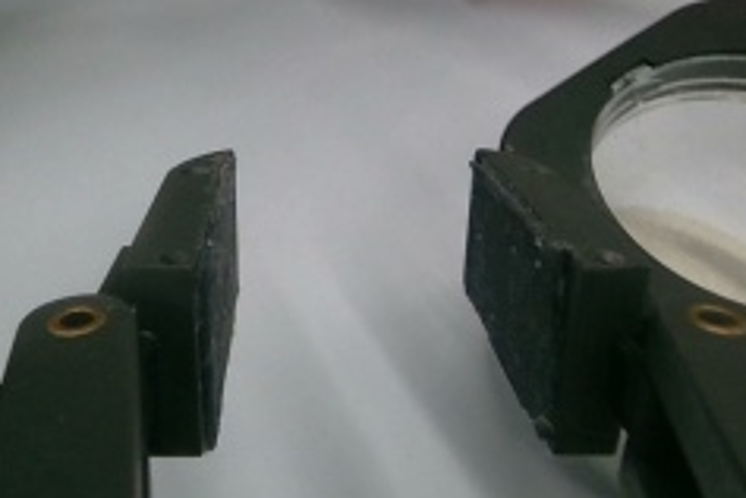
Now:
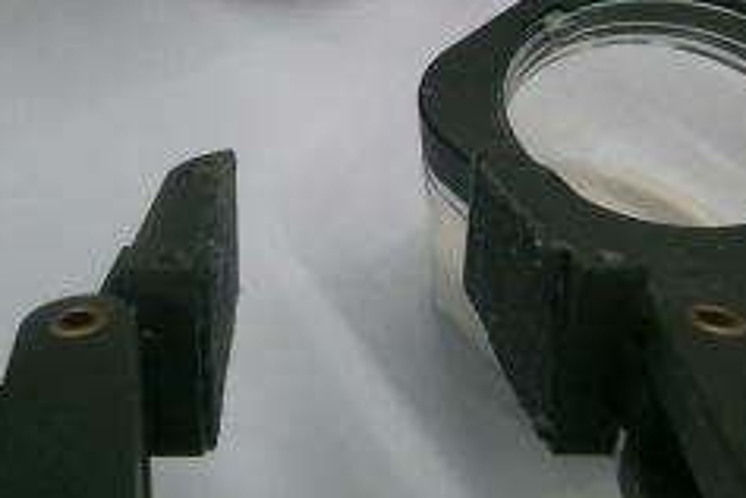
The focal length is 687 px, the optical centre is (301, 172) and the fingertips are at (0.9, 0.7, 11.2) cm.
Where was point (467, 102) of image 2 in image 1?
[548, 151]
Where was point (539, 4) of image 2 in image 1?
[626, 58]
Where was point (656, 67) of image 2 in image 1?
out of view
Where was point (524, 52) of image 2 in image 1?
[609, 108]
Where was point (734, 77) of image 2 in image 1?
out of view
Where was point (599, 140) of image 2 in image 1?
[669, 190]
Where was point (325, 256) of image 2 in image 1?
[373, 294]
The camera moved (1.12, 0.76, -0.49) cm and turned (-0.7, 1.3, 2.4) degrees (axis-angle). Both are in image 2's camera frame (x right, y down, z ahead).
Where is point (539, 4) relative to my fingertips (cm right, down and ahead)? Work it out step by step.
Match in image 1: (626, 58)
Lens distortion: small
Without the rotation = (626, 58) rotated by (0.7, -1.3, -2.4) degrees = (603, 37)
Parallax in x = 603 - 539 = 64 px
Pixels from centre = 603 - 301 = 302 px
Depth = (focal length * move right - pixels from centre * move ahead) / parallax = (687 * 1.12 - 302 * (-0.49)) / 64 = (769.44 - (-147.98)) / 64 = 917.42 / 64 = 14.3 cm
Right of the camera = (x - centre x) * depth / focal length = (539 - 301) * 14.3 / 687 = 5.0 cm
Down from the camera = (y - centre y) * depth / focal length = (4 - 172) * 14.3 / 687 = -3.5 cm
From the fingertips = (right, down, depth) - fingertips = (5.0, -3.5, 14.3) - (0.9, 0.7, 11.2) = (4.1, -4.2, 3.1) cm
Would closing now pinch that exact spot? no
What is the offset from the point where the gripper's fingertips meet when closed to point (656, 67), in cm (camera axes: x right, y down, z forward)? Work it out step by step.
Match in image 1: out of view, so can't triangulate
Estimated depth ≈ 15.0 cm
Right of the camera = (x - centre x) * depth / focal length = (656 - 301) * 15.0 / 687 = 7.8 cm
Down from the camera = (y - centre y) * depth / focal length = (67 - 172) * 15.0 / 687 = -2.3 cm
From the fingertips = (right, down, depth) - fingertips = (7.8, -2.3, 15.0) - (0.9, 0.7, 11.2) = (6.9, -3.0, 3.8) cm
Would closing now pinch that exact spot? no
